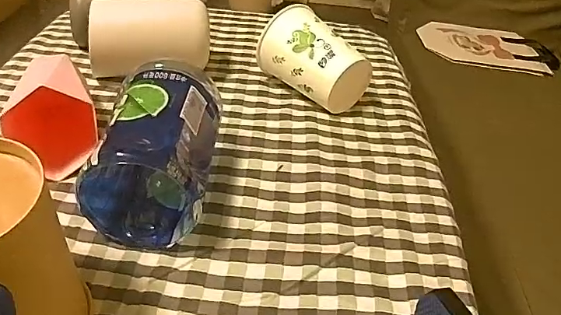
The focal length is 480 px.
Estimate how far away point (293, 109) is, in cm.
38.9
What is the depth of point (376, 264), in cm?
25.6
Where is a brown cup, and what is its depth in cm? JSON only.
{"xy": [29, 259], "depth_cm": 16.7}
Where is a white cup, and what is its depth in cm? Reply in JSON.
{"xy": [301, 52], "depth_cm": 37.7}
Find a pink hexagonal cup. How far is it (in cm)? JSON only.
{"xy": [50, 115], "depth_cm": 28.7}
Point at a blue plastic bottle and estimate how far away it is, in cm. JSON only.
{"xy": [141, 189], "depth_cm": 23.7}
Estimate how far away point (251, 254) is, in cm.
26.1
